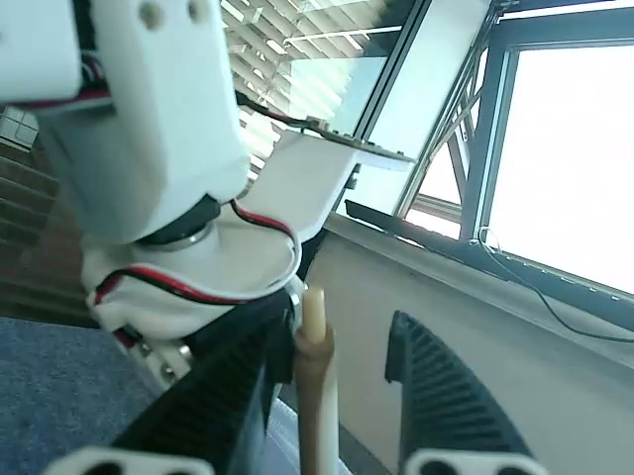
[INFO] farther item, pixel (42, 382) vs the beige stick near (314, 396): pixel (42, 382)
[INFO] farther item, pixel (550, 343) vs pixel (149, 456): pixel (550, 343)
[INFO] farther item, pixel (460, 438) vs pixel (348, 368): pixel (348, 368)
[INFO] farther item, pixel (316, 378) vs pixel (447, 62): pixel (447, 62)
[INFO] spatial distance pixel (348, 368) to the beige stick near (314, 396): 22.1 in
